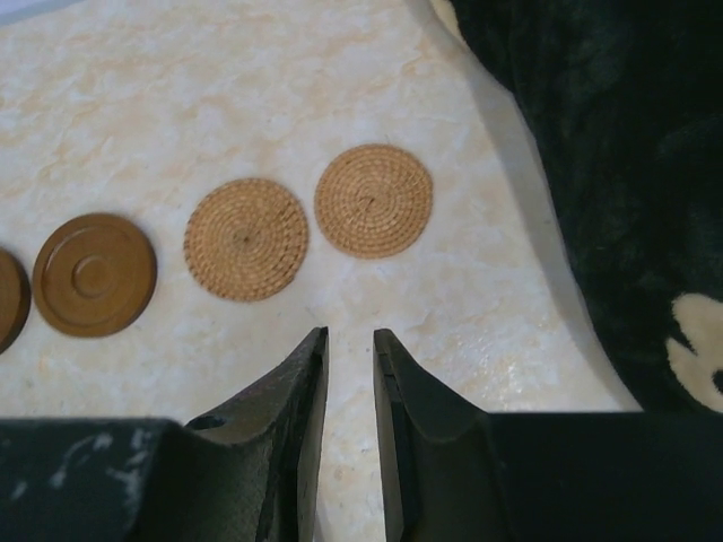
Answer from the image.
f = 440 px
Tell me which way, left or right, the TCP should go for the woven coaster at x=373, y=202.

The answer is right.

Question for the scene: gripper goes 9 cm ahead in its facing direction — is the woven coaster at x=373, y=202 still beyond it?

yes

